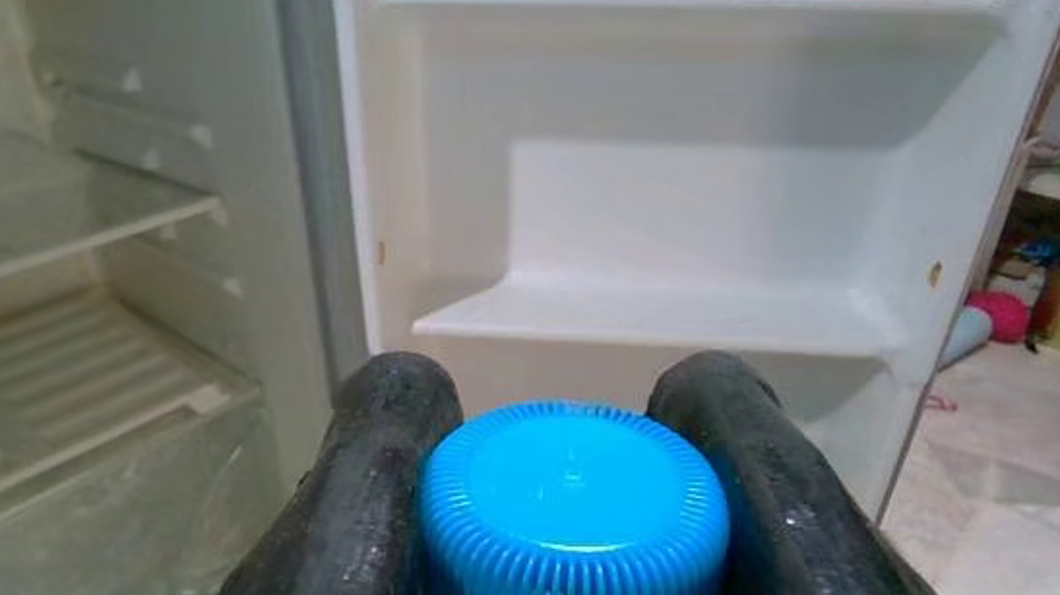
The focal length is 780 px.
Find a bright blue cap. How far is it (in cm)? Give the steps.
Pixel: (574, 522)
Edge pixels: (429, 558), (723, 558)
Span in pixels = 723 - 429 = 294 px
Physical span ≈ 2.6 cm
Distance = focal length * physical span / span in pixels = 780 * 2.6 / 294 = 6.9 cm
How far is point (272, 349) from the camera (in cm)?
68.6
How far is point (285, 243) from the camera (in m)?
0.60
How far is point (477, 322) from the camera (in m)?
0.51
